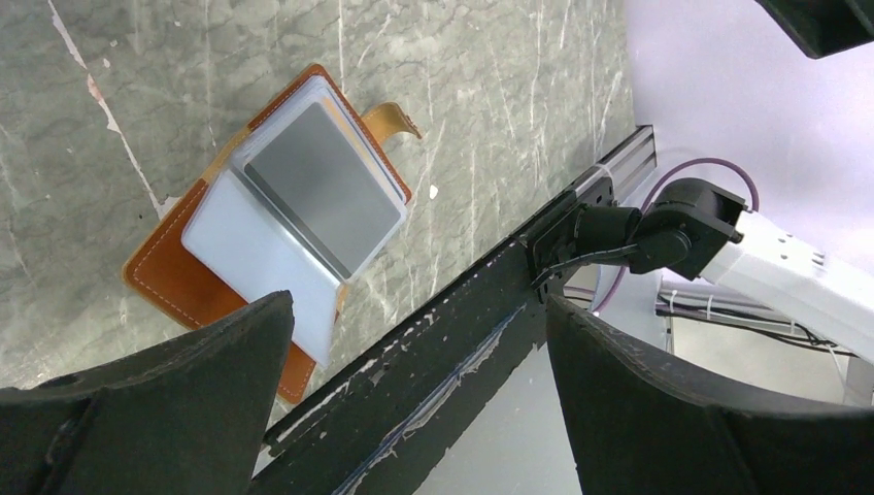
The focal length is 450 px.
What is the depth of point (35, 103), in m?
0.167
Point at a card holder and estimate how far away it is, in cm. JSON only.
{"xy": [165, 273], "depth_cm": 17.1}
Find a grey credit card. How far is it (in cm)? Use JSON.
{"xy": [307, 170], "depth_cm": 23.1}
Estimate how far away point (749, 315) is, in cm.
67.4
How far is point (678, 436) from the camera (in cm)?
6.8
